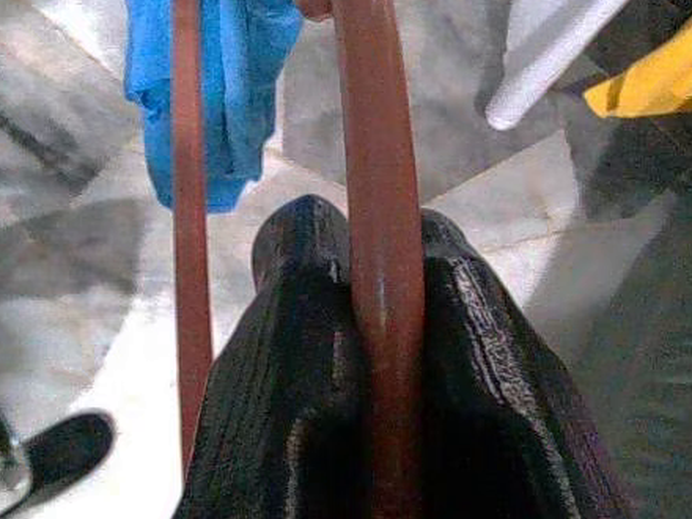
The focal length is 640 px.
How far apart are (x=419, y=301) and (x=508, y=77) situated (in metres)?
0.835

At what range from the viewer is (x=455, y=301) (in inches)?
2.66

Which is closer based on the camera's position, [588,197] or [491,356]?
[491,356]

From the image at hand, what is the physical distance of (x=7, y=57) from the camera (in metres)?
0.828

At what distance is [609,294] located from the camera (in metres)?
0.953

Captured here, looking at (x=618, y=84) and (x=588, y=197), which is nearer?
(x=618, y=84)

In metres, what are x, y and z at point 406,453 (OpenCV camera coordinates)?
(0.006, 0.019, 0.065)

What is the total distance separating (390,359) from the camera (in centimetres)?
6.6

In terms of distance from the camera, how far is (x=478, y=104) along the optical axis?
990 mm

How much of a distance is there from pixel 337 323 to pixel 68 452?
28.97 inches

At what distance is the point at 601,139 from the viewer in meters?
1.026

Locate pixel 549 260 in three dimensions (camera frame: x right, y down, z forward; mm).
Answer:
(302, 0, 948)

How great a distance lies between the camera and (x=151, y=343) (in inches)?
30.57

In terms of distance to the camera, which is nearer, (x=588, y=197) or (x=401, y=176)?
(x=401, y=176)

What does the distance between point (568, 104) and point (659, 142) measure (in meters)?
0.167

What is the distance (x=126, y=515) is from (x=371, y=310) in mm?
761

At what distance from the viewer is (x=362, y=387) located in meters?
0.064

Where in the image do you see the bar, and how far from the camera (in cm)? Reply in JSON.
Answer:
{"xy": [376, 235], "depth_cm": 6.8}
